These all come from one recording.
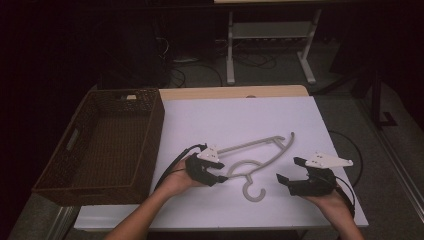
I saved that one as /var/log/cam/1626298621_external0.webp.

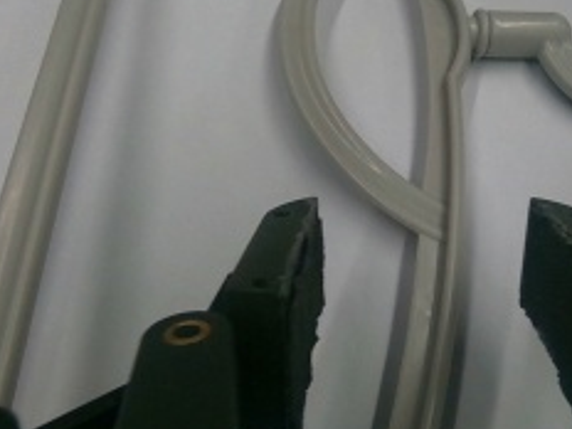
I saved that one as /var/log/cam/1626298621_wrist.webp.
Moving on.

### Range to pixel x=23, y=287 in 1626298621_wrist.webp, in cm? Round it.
13 centimetres

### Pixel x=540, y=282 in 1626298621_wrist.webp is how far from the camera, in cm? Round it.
8 centimetres

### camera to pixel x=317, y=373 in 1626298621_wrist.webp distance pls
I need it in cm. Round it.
12 centimetres

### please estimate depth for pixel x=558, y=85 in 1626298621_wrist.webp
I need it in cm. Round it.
14 centimetres

